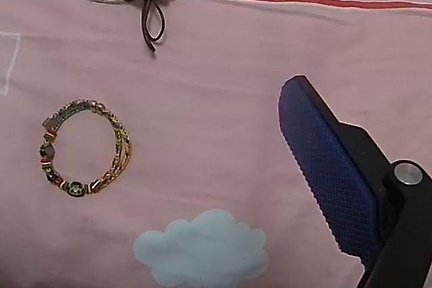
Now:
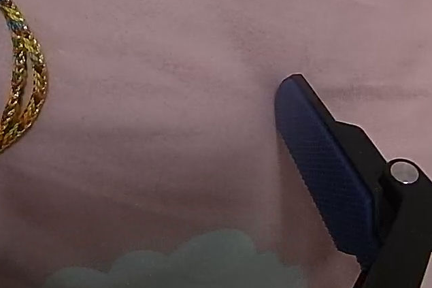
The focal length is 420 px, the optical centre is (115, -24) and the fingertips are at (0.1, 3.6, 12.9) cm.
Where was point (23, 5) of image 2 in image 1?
[118, 115]
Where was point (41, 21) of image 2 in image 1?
[126, 122]
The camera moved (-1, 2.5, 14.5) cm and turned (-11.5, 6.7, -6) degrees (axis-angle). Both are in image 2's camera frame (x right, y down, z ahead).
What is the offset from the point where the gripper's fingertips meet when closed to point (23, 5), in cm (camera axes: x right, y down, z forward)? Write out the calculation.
In image 1: (118, 115)
Lens distortion: small
Without the rotation = (118, 115) rotated by (11.5, -6.7, 6) degrees = (60, 24)
Shift in x = 60 - 23 = 37 px
Pixels from centre = 60 - 115 = -55 px
Depth = (focal length * move right - pixels from centre * move ahead) / shift = (420 * (-1) - (-55) * 14.5) / 37 = (-420 - (-797.5)) / 37 = 377.5 / 37 = 10.2 cm
Right of the camera = (x - centre x) * depth / focal length = (23 - 115) * 10.2 / 420 = -2.2 cm
Down from the camera = (y - centre y) * depth / focal length = (5 - (-24)) * 10.2 / 420 = 0.7 cm
From the fingertips = (right, down, depth) - fingertips = (-2.2, 0.7, 10.2) - (0.1, 3.6, 12.9) = (-2.3, -2.9, -2.7) cm
Would the fingertips close on that exact spot? no
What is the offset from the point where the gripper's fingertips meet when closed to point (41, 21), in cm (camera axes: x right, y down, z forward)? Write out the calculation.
In image 1: (126, 122)
Lens distortion: small
Without the rotation = (126, 122) rotated by (11.5, -6.7, 6) degrees = (67, 31)
Shift in x = 67 - 41 = 26 px
Pixels from centre = 67 - 115 = -48 px
Depth = (focal length * move right - pixels from centre * move ahead) / shift = (420 * (-1) - (-48) * 14.5) / 26 = (-420 - (-696)) / 26 = 276 / 26 = 10.6 cm
Right of the camera = (x - centre x) * depth / focal length = (41 - 115) * 10.6 / 420 = -1.9 cm
Down from the camera = (y - centre y) * depth / focal length = (21 - (-24)) * 10.6 / 420 = 1.1 cm
From the fingertips = (right, down, depth) - fingertips = (-1.9, 1.1, 10.6) - (0.1, 3.6, 12.9) = (-2.0, -2.5, -2.3) cm
Would the fingertips close on that exact spot? no
